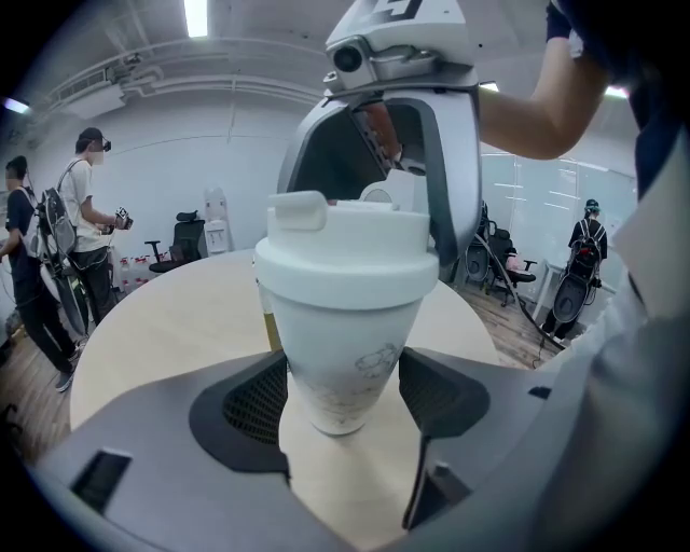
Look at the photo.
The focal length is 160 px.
Prompt: I want to know how far the white bottle near (343,362) is from the camera. Measure in cm. Leave out the unit.
Response: 6.3

Prompt: is the spot at pixel (391,190) nearer to camera compared to the spot at pixel (403,390)
(Y/N)
Response: N.

Prompt: Which one is deeper in the image, the spot at pixel (340,128) or the spot at pixel (378,422)?
Response: spot at pixel (378,422)

Prompt: Distance from camera to the spot at pixel (368,374): does it exceed 10 centimetres? (Y/N)
Response: N.

Prompt: what depth is the spot at pixel (215,287) at
Measure in cm. Leave out the unit.
Response: 37.7

Prompt: What's the distance from my viewpoint to the spot at pixel (307,343) in cm? Leave out the unit.
Response: 6.2

